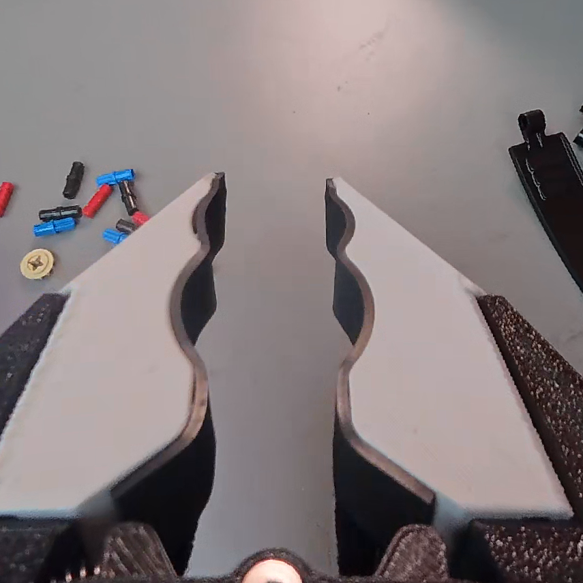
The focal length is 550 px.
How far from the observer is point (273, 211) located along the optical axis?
22.1 centimetres

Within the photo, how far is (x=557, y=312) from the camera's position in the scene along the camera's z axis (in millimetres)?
201

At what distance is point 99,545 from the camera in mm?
67

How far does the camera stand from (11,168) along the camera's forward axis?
23.3 centimetres

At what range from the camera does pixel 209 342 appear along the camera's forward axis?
20.1 centimetres

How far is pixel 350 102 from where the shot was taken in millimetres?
241

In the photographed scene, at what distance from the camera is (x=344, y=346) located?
0.654 ft

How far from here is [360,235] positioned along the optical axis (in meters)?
0.111

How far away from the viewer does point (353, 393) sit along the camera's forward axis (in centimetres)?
7.9
